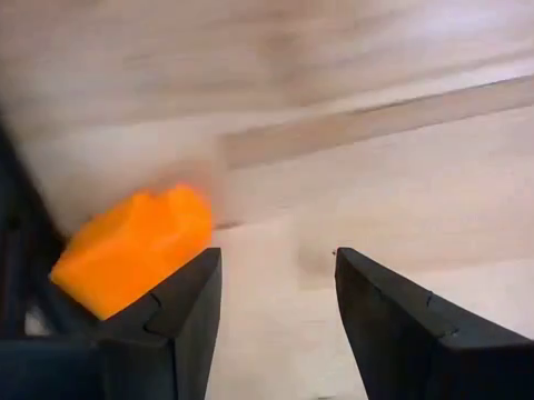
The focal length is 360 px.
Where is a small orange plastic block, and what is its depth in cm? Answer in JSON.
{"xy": [139, 242], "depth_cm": 13.4}
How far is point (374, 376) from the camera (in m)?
0.081
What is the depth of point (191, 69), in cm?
13.5
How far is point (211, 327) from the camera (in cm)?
8.8
